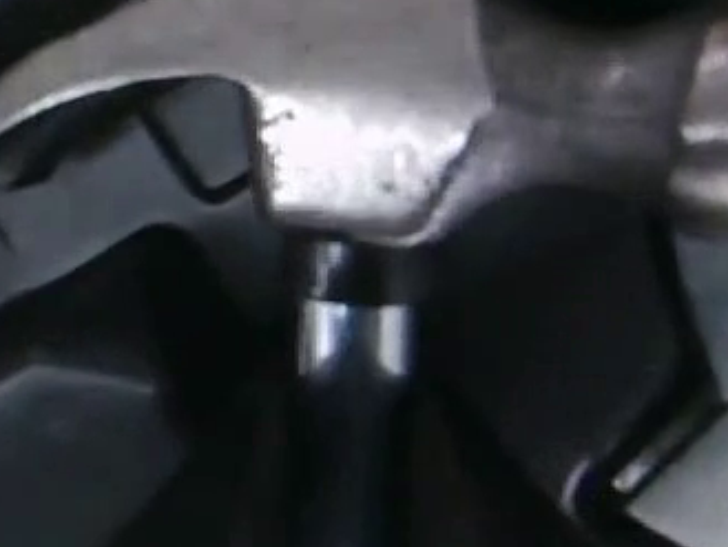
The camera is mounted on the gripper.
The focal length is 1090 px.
The range from the camera to the surface at (439, 494) is 0.095 m.
When the surface at (302, 189) and the surface at (52, 257) are compared by distance to the camera, the closer is the surface at (302, 189).
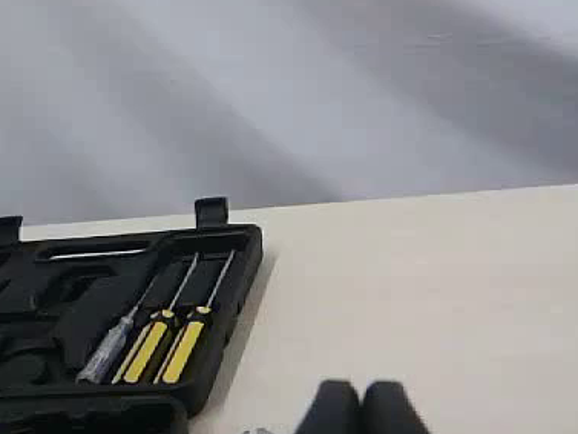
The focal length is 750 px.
The range from the camera to the surface at (14, 379) is 0.483 m.
When the surface at (243, 399) and the surface at (86, 276) are compared by distance to the camera, the closer is the surface at (243, 399).
